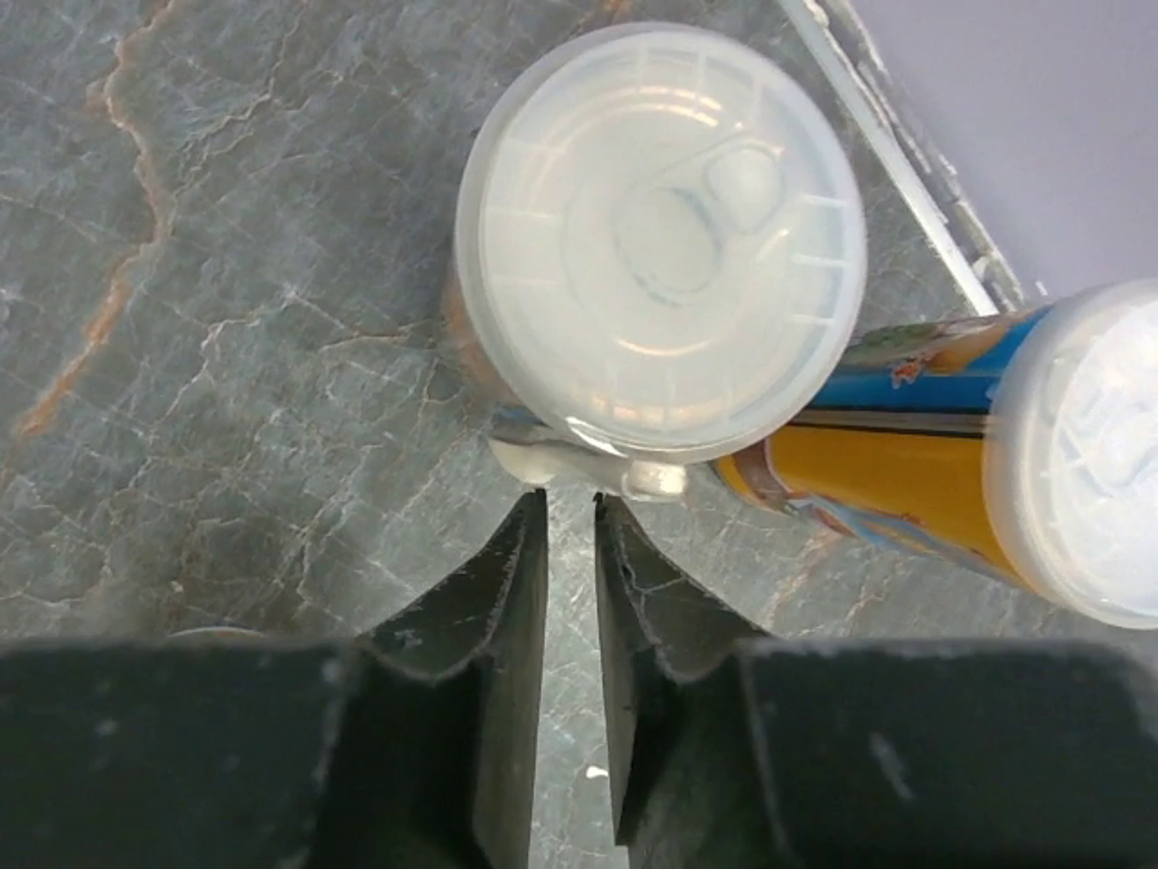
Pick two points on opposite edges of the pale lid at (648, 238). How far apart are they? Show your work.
True span: about 6.5 cm
Edges: (460, 201), (862, 282)
Span in pixels = sqrt((862 - 460)^2 + (282 - 201)^2) = 410 px
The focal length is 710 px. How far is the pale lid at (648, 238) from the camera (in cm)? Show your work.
Distance = focal length * true span / span in pixels = 710 * 6.5 / 410 = 11.3 cm
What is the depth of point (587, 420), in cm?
10.2
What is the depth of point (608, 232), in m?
0.106
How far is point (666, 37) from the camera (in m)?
0.106
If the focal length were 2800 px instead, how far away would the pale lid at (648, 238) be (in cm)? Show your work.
Distance = focal length * true span / span in pixels = 2800 * 6.5 / 410 = 44.4 cm
